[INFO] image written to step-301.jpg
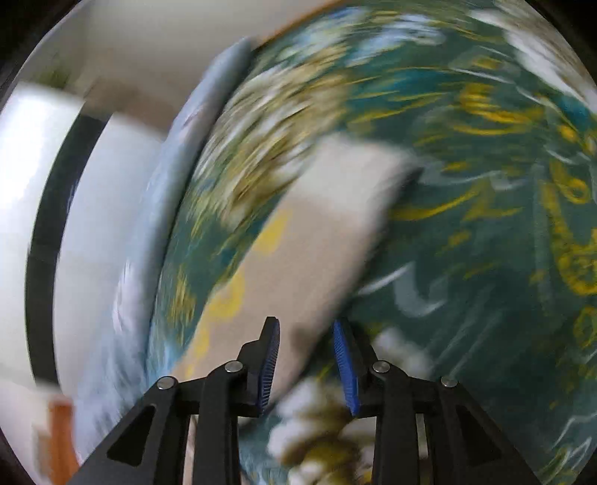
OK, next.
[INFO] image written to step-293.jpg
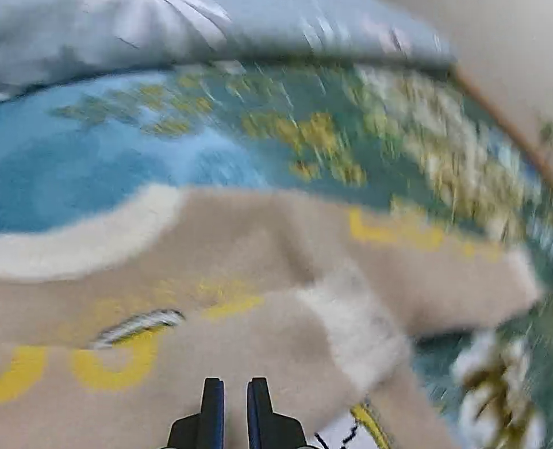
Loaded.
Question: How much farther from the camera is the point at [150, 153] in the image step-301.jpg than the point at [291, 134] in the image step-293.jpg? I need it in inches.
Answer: 30.3

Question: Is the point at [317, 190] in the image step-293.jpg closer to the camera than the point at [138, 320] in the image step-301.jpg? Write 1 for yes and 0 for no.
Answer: 1

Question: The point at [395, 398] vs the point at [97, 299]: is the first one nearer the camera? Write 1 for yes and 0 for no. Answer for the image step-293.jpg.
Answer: 0

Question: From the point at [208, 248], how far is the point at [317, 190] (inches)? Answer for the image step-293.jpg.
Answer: 5.6

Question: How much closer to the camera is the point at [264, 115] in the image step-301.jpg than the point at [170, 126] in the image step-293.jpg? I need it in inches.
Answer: 2.0

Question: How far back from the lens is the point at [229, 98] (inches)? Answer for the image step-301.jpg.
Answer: 17.5

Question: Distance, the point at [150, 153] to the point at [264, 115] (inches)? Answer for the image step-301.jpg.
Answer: 54.6

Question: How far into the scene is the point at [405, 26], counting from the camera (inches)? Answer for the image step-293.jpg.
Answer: 27.0

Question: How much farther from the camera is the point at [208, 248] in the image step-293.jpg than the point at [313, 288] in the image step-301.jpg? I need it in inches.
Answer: 3.4

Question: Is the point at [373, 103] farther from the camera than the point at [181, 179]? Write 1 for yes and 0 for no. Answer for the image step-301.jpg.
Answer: 0

